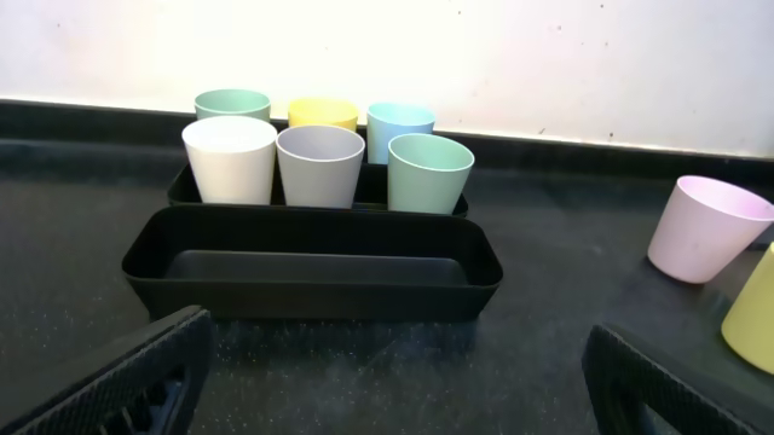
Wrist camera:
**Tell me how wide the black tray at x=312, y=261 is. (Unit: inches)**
~3.5 inches.

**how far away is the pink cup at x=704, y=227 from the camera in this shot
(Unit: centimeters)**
~35.2 centimeters.

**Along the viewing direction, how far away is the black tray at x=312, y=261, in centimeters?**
~34.0 centimeters.

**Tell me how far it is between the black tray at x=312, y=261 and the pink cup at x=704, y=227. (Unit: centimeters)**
~35.4 centimeters.

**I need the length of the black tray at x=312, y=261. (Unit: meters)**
~0.269 meters.

